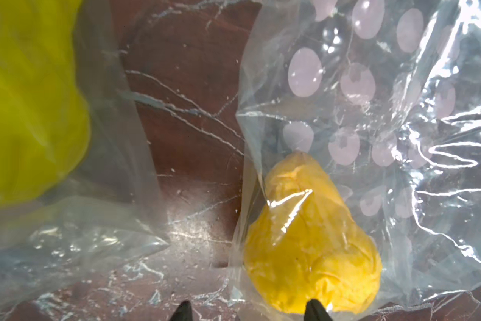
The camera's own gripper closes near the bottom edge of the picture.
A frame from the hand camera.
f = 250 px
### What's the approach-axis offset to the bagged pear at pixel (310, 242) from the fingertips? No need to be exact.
The gripper's remaining advance to be level with the bagged pear at pixel (310, 242) is 3 cm.

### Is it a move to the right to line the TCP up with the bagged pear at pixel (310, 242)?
yes

